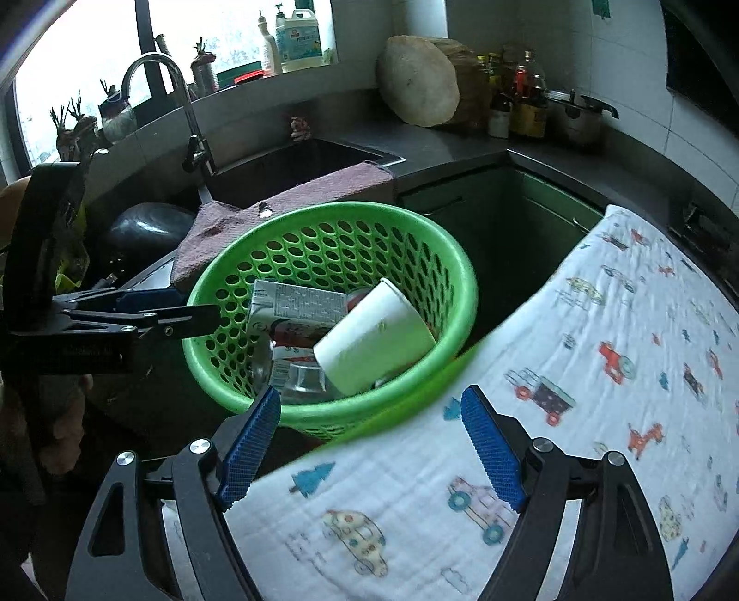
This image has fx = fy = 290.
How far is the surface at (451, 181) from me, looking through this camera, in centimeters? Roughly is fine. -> ~52 centimeters
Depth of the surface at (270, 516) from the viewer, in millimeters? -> ~133 millimeters
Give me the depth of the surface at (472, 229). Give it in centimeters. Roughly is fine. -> ~65 centimeters
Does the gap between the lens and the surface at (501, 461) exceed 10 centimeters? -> no
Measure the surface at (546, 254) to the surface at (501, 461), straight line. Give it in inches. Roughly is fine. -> ~28 inches
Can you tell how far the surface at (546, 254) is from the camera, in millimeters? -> ~619 millimeters
